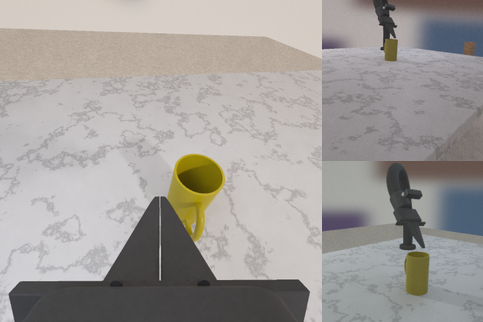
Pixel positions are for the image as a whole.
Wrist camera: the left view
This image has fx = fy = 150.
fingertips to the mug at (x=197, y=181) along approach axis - 9.2 cm
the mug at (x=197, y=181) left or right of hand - right
